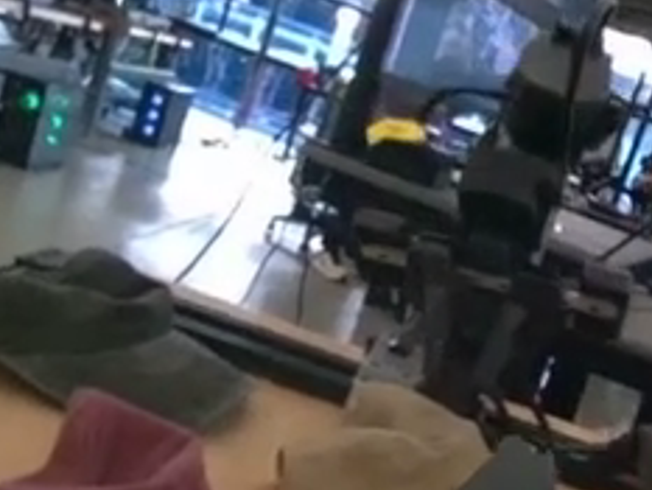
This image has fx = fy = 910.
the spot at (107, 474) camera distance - 46.7 cm.
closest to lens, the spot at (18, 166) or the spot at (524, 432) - The spot at (524, 432).
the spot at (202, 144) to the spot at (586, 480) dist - 516.2 cm.
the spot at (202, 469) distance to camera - 44.1 cm.
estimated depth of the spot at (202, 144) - 575.0 cm.
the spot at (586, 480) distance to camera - 73.4 cm.
